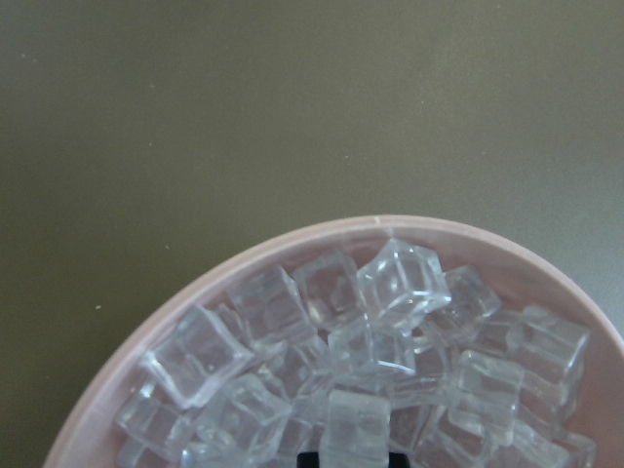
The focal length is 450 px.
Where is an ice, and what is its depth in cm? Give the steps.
Position in the image: (404, 287)
Endpoints: (366, 309), (437, 258)
Size in pixels = √((437 - 366)² + (309 - 258)²) = 87 px
Physical size ≈ 3.0 cm
Depth = focal length · physical size / size in pixels = 450 · 3.0 / 87 = 15.5 cm
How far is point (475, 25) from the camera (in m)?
0.255
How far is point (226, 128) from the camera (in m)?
0.220
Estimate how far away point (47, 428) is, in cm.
19.6
